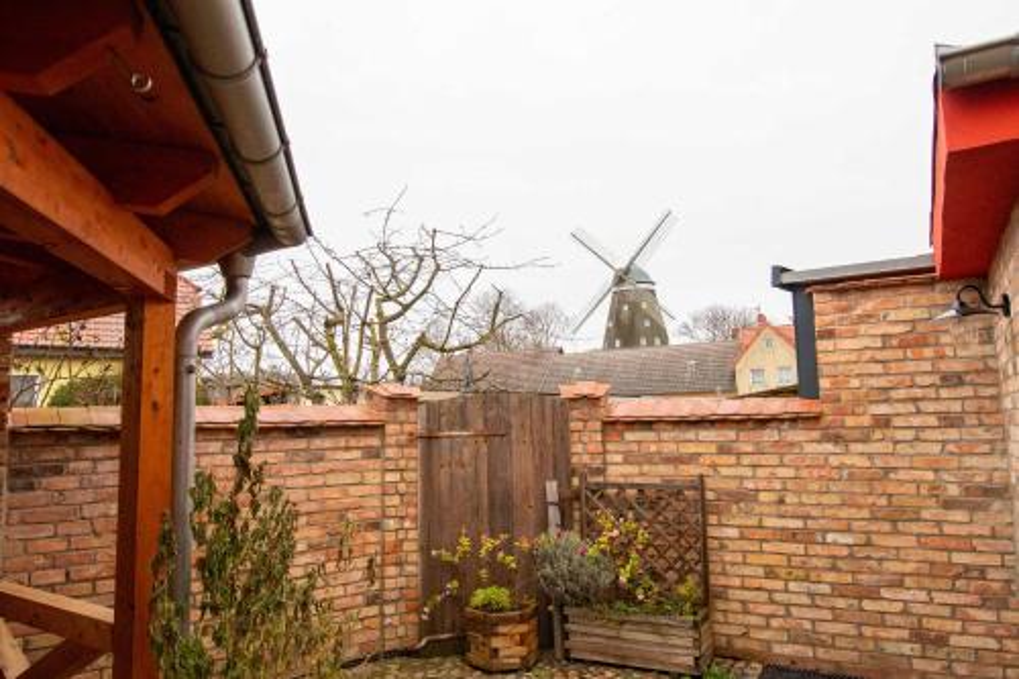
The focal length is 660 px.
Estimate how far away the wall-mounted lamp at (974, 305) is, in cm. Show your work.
Endpoints: (936, 316), (1011, 314)
Physical size ≈ 35.8 cm
Size in pixels = √((1011 - 936)² + (316 - 314)²) = 75 px
Distance from the camera = focal length × physical size / size in pixels = 660 × 35.8 / 75 = 315.0 cm
